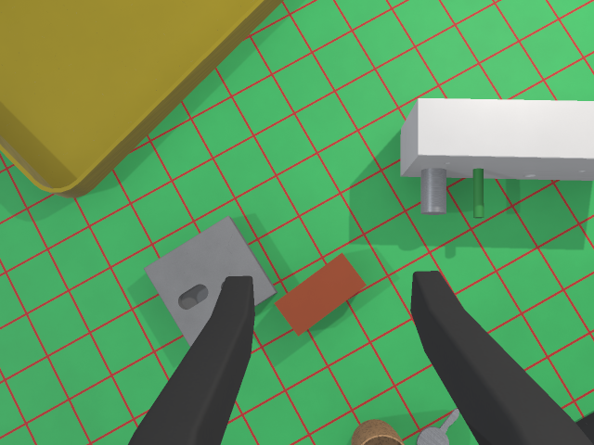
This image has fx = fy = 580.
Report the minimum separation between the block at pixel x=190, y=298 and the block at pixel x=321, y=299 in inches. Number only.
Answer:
0.2
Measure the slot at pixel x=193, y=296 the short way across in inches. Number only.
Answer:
0.5
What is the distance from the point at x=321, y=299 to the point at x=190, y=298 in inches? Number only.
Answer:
4.3
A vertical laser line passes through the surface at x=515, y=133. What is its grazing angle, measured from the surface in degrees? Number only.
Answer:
90
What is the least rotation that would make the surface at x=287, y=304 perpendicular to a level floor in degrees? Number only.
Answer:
90
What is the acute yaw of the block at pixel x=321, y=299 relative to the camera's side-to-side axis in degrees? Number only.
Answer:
37
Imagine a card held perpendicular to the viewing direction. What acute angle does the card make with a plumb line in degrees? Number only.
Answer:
84
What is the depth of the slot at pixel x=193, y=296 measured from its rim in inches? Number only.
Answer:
0.5
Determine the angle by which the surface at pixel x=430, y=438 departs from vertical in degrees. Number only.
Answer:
90
